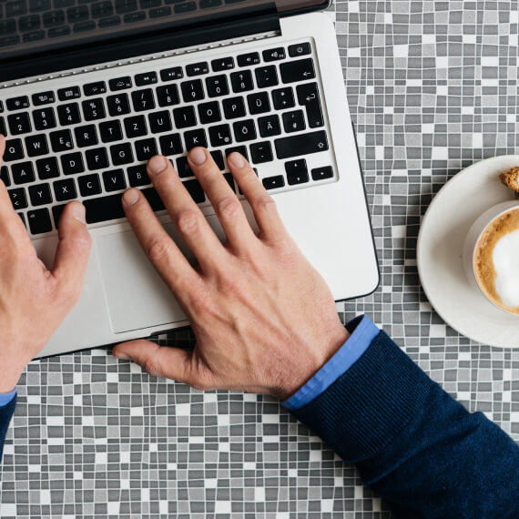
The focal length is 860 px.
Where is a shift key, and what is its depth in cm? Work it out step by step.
Position in the image: (300, 145)
Edge pixels: (276, 149), (327, 139)
Span in pixels = √((327 − 276)² + (149 − 139)²) = 52 px
Actual span ≈ 3.9 cm
Depth = focal length × actual span ÷ span in pixels = 860 × 3.9 ÷ 52 = 64.5 cm
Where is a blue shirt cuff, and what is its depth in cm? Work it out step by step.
Position in the image: (336, 362)
Edge pixels: (291, 410), (372, 323)
Span in pixels = √((372 − 291)² + (410 − 323)²) = 119 px
Actual span ≈ 9.1 cm
Depth = focal length × actual span ÷ span in pixels = 860 × 9.1 ÷ 119 = 65.8 cm
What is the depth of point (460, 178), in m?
0.682
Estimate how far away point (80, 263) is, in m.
0.645
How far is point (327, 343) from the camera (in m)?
0.665
